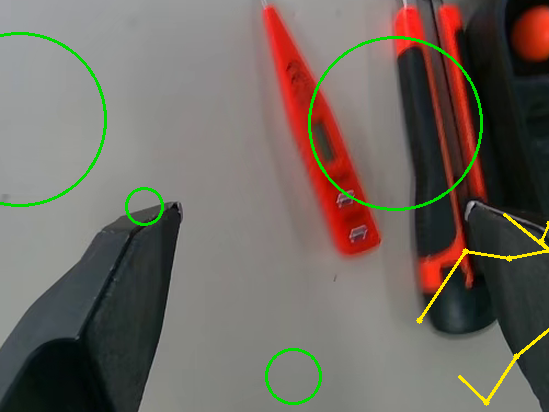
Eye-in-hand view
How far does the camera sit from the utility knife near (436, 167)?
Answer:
17.0 cm
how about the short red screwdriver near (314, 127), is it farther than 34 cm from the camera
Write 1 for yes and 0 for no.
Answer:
0
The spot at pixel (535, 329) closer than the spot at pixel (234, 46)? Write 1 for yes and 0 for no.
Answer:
1
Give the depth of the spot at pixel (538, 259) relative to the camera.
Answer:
7.5 cm
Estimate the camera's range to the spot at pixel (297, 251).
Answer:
15.9 cm
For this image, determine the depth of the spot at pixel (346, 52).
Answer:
17.3 cm
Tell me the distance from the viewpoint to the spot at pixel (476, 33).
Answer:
17.2 cm
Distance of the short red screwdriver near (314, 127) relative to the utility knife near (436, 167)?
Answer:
5.3 cm
